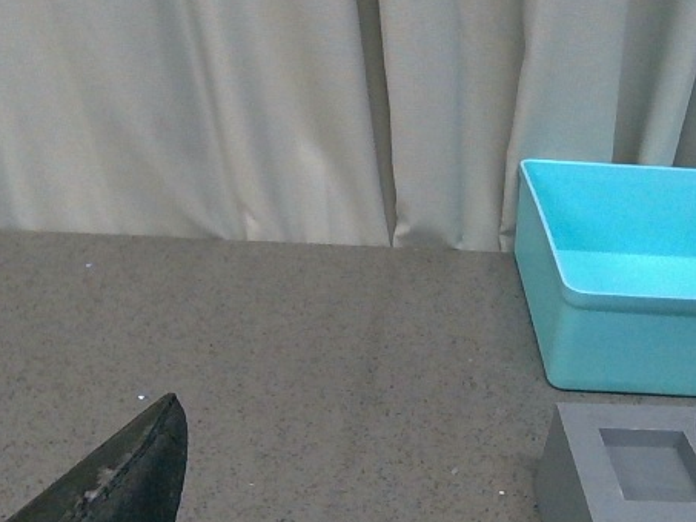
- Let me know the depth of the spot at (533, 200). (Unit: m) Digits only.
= 0.545
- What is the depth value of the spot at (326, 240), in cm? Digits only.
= 68.4
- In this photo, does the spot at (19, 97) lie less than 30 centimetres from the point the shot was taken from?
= no
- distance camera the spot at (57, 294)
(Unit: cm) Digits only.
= 59.9
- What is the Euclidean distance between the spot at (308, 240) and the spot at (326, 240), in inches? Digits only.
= 0.8
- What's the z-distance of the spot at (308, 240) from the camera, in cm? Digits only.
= 68.7
